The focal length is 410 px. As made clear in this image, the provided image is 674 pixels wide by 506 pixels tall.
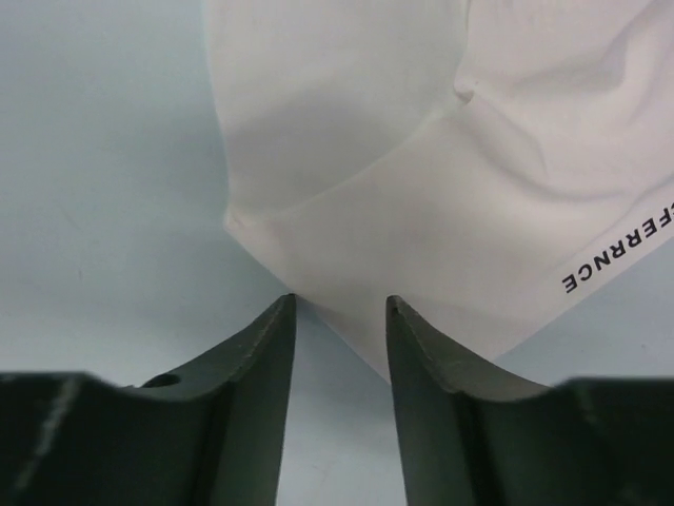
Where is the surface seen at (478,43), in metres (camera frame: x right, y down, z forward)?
(0.045, -0.070, 0.136)

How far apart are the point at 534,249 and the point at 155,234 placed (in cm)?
14.6

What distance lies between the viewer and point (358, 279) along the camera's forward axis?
0.516 ft

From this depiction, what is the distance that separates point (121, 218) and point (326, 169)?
6.8cm

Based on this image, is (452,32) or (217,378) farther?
(452,32)

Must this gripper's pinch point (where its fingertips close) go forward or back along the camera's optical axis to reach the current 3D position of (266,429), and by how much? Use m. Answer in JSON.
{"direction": "back", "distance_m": 0.055}

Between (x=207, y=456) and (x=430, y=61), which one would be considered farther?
(x=430, y=61)

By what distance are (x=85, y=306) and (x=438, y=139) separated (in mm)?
134

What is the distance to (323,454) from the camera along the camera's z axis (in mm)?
184

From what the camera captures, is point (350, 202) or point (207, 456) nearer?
point (207, 456)

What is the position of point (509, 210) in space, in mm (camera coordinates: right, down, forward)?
(66, -18, 161)

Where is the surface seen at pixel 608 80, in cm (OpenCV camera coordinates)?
(9.9, -6.5, 15.2)

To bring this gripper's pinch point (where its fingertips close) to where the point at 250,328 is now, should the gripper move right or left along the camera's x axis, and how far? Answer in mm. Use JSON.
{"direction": "left", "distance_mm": 23}

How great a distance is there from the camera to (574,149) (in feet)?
0.519

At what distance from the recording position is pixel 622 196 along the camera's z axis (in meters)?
0.171

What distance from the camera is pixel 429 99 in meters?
0.139

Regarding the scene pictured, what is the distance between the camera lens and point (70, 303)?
13.7cm

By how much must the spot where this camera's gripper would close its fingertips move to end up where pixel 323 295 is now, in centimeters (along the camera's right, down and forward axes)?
(-0.6, -0.2, 0.7)

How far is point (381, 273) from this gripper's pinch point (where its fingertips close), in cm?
2.1

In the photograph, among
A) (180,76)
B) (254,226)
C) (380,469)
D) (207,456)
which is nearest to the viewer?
(207,456)

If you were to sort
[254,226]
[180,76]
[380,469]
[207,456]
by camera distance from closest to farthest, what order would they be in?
1. [207,456]
2. [180,76]
3. [254,226]
4. [380,469]

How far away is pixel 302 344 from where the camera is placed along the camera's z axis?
0.162 meters

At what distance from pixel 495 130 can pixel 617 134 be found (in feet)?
0.180

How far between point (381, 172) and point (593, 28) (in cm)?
9.0

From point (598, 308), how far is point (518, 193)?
0.251 feet

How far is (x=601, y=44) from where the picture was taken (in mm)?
146

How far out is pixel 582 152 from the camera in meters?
0.160
